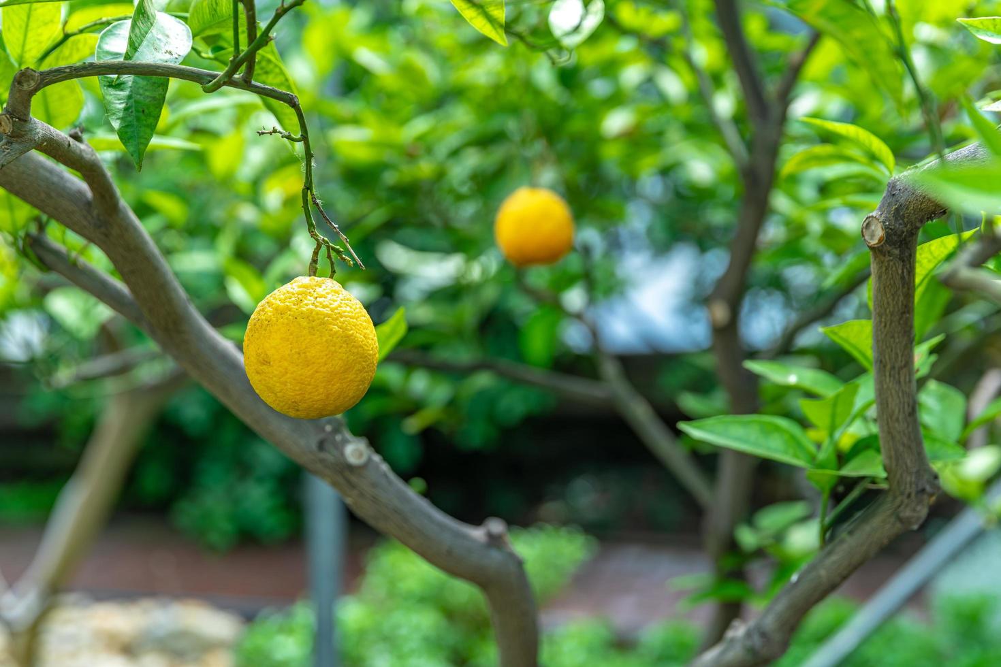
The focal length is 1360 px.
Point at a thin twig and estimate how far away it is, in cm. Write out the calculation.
Pixel: (336, 228)
Opposite edges: (309, 193), (363, 268)
Size in the image = √((363 - 309)² + (268 - 193)²) = 92 px
Real size ≈ 4.7 cm
Distance = focal length · real size / size in the image = 1360 · 4.7 / 92 = 69.5 cm
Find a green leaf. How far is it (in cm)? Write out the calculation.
Pixel: (139, 91)
Opposite edges: (125, 149), (157, 13)
Size in the image = √((157 - 125)² + (149 - 13)²) = 140 px
Real size ≈ 7.4 cm
Distance = focal length · real size / size in the image = 1360 · 7.4 / 140 = 71.9 cm
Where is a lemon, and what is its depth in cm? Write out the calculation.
Pixel: (310, 349)
Opposite edges: (308, 277), (312, 418)
Size in the image = √((312 - 308)² + (418 - 277)²) = 141 px
Real size ≈ 7.9 cm
Distance = focal length · real size / size in the image = 1360 · 7.9 / 141 = 76.2 cm
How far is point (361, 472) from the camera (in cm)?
91.4
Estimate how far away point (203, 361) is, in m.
0.900
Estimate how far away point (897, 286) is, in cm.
74.6
